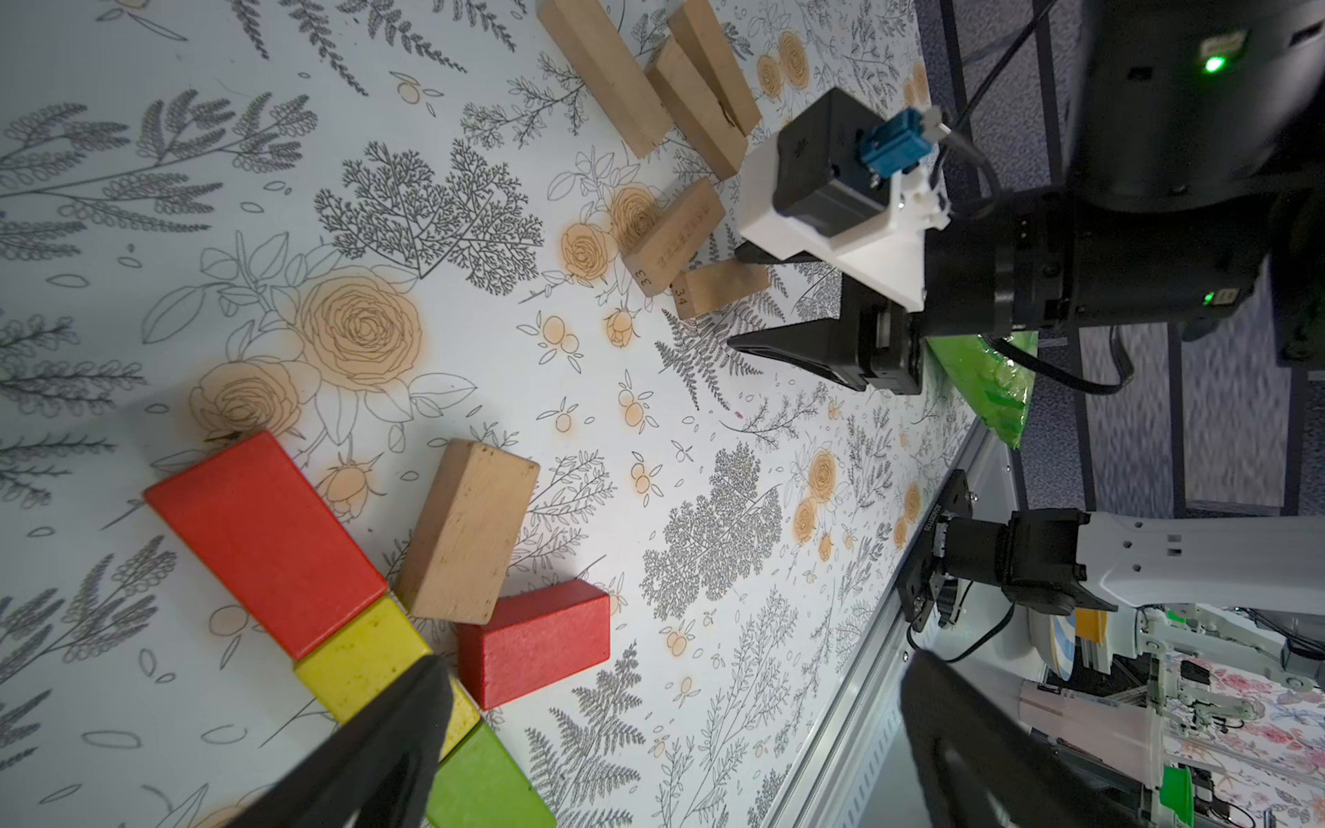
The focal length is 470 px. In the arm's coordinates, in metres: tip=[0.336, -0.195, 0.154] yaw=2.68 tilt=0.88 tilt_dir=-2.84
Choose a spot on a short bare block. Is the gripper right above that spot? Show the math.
Short bare block: pixel (465, 535)
Where the gripper would land: (483, 577)
Offset right in the image ~ -0.008 m
Offset up in the image ~ 0.015 m
Image right, in the arm's axes = (cos(yaw), sin(yaw)) = (cos(2.68), sin(2.68)) = (-0.895, 0.445)
Image up, in the arm's axes = (-sin(yaw), cos(yaw)) = (-0.445, -0.895)
Move = offset right * image right + offset up * image up = -0.008 * (-0.895, 0.445) + 0.015 * (-0.445, -0.895) = (0.000, -0.017) m
Target = tip + move = (0.336, -0.195) + (0.000, -0.017) = (0.336, -0.212) m
Length of the move = sqrt(0.000**2 + (-0.017)**2) = 0.017 m
Lined up (within 0.02 m)? 0.017 < 0.02, so yes
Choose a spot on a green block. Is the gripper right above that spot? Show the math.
Green block: pixel (489, 788)
Where the gripper would land: (483, 577)
Offset right in the image ~ 0.006 m
Offset up in the image ~ -0.073 m
Image right, in the arm's axes = (cos(yaw), sin(yaw)) = (cos(2.68), sin(2.68)) = (-0.895, 0.445)
Image up, in the arm's axes = (-sin(yaw), cos(yaw)) = (-0.445, -0.895)
Move = offset right * image right + offset up * image up = 0.006 * (-0.895, 0.445) + (-0.073) * (-0.445, -0.895) = (0.027, 0.068) m
Target = tip + move = (0.336, -0.195) + (0.027, 0.068) = (0.363, -0.127) m
Length of the move = sqrt(0.027**2 + 0.068**2) = 0.073 m
Lined up (within 0.02 m)? 0.073 >= 0.02, so no
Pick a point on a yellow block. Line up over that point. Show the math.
Yellow block: pixel (357, 663)
Where the gripper would land: (483, 577)
Offset right in the image ~ -0.038 m
Offset up in the image ~ -0.019 m
Image right, in the arm's axes = (cos(yaw), sin(yaw)) = (cos(2.68), sin(2.68)) = (-0.895, 0.445)
Image up, in the arm's axes = (-sin(yaw), cos(yaw)) = (-0.445, -0.895)
Move = offset right * image right + offset up * image up = -0.038 * (-0.895, 0.445) + (-0.019) * (-0.445, -0.895) = (0.042, 0.000) m
Target = tip + move = (0.336, -0.195) + (0.042, 0.000) = (0.378, -0.195) m
Length of the move = sqrt(0.042**2 + 0.000**2) = 0.042 m
Lined up before the move (within 0.02 m)? 0.042 >= 0.02, so no
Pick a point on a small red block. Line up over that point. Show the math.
Small red block: pixel (534, 642)
Where the gripper would land: (483, 577)
Offset right in the image ~ 0.023 m
Offset up in the image ~ -0.028 m
Image right, in the arm's axes = (cos(yaw), sin(yaw)) = (cos(2.68), sin(2.68)) = (-0.895, 0.445)
Image up, in the arm's axes = (-sin(yaw), cos(yaw)) = (-0.445, -0.895)
Move = offset right * image right + offset up * image up = 0.023 * (-0.895, 0.445) + (-0.028) * (-0.445, -0.895) = (-0.008, 0.035) m
Target = tip + move = (0.336, -0.195) + (-0.008, 0.035) = (0.328, -0.160) m
Length of the move = sqrt((-0.008)**2 + 0.035**2) = 0.036 m
Lined up before the move (within 0.02 m)? 0.036 >= 0.02, so no
